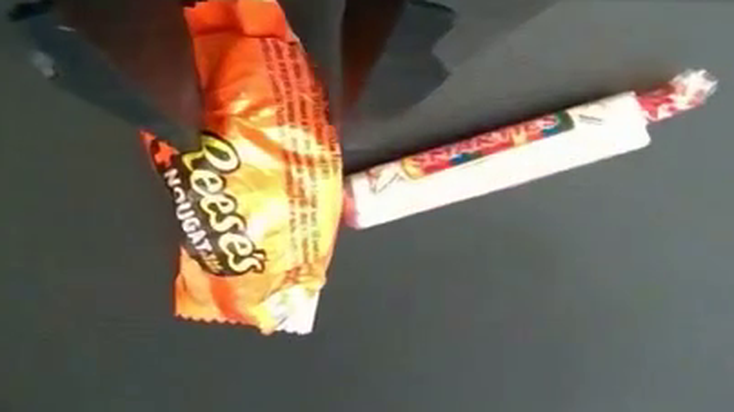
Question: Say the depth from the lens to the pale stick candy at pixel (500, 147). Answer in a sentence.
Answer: The depth at the pale stick candy at pixel (500, 147) is 12.9 cm.

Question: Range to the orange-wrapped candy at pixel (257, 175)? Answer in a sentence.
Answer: The distance from the camera to the orange-wrapped candy at pixel (257, 175) comes out to 10.8 cm.

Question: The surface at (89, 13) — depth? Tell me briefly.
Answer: The surface at (89, 13) sits 6.4 cm from the camera.

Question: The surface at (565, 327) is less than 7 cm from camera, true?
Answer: nope

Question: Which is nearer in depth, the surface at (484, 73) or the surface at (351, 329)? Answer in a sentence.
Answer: The surface at (484, 73) and the surface at (351, 329) differ in depth, and the closer of them is the surface at (484, 73).

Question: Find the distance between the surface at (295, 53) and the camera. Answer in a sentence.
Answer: Seen from the camera, the surface at (295, 53) lies at a depth of 10.8 cm.

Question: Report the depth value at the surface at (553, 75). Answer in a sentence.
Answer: From the look of it, the surface at (553, 75) is 12.9 cm from the camera.

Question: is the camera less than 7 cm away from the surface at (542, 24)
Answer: nope

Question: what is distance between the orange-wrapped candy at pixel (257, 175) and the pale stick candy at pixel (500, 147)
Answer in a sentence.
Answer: From the orange-wrapped candy at pixel (257, 175) to the pale stick candy at pixel (500, 147) it is 5.4 cm.

